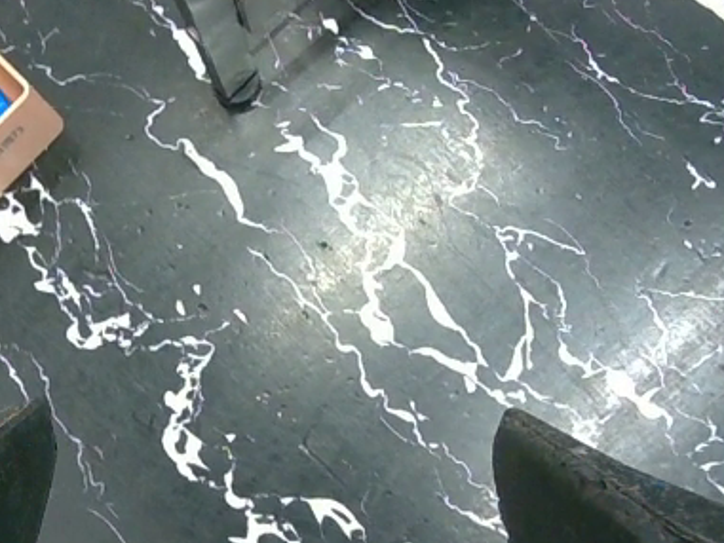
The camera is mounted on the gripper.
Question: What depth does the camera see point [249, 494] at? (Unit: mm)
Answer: 330 mm

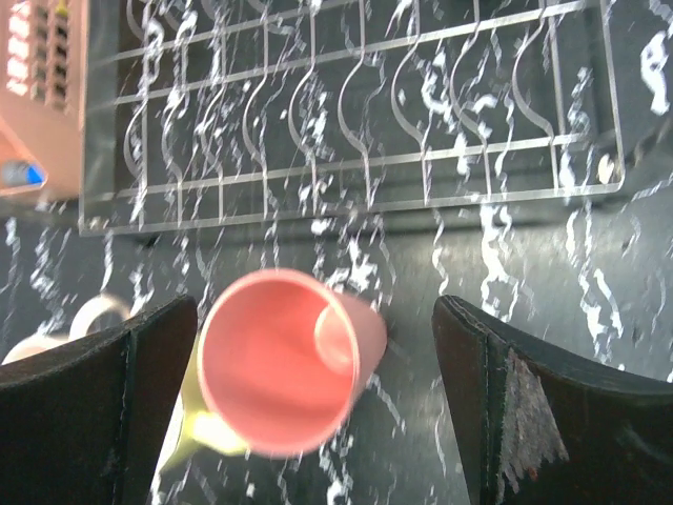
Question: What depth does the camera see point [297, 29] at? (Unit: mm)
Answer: 359 mm

